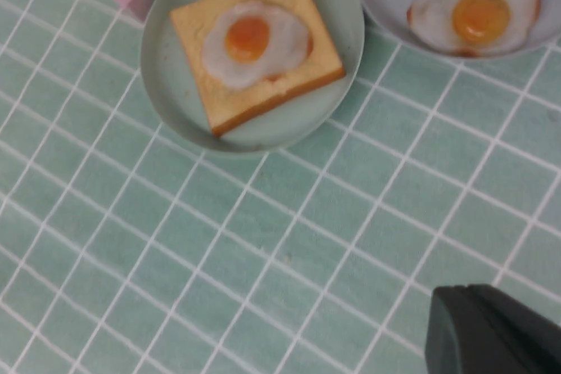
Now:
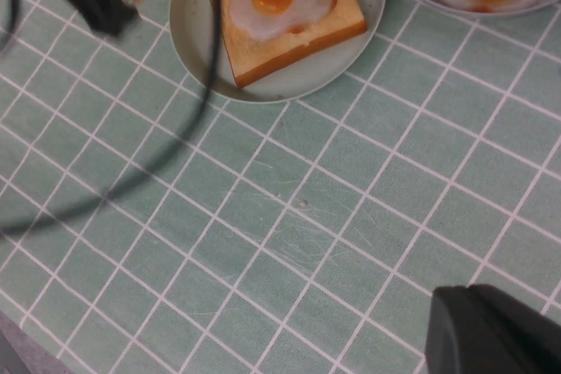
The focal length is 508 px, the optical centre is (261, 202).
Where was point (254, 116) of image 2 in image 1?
[233, 166]
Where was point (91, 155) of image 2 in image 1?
[68, 207]
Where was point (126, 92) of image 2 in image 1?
[100, 141]
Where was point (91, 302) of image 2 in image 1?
[75, 359]
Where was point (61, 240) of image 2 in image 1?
[41, 296]
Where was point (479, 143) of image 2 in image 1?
[466, 194]
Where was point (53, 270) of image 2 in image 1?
[35, 327]
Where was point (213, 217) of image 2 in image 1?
[195, 272]
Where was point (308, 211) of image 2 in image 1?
[293, 266]
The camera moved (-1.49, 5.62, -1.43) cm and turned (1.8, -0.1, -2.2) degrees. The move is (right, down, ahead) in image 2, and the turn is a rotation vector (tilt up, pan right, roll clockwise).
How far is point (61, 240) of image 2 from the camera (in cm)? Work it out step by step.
Same point in image 1: (41, 296)
Lens distortion: small
Corrected for the turn = (41, 296) rotated by (-1.8, 0.1, 2.2) degrees = (37, 304)
Parallax in y = 304 - 240 = 64 px
Pixels from centre = 304 - 202 = 102 px
Depth = (focal length · move down - pixels from centre · move ahead) / parallax = (508 · 5.62 - 102 · (-1.43)) / 64 = (2854.96 - (-145.86)) / 64 = 3000.82 / 64 = 46.9 cm
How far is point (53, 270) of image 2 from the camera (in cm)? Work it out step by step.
Same point in image 1: (35, 327)
Lens distortion: small
Corrected for the turn = (35, 327) rotated by (-1.8, 0.1, 2.2) degrees = (29, 335)
Parallax in y = 335 - 270 = 65 px
Pixels from centre = 335 - 202 = 133 px
Depth = (focal length · move down - pixels from centre · move ahead) / parallax = (508 · 5.62 - 133 · (-1.43)) / 65 = (2854.96 - (-190.19)) / 65 = 3045.15 / 65 = 46.8 cm
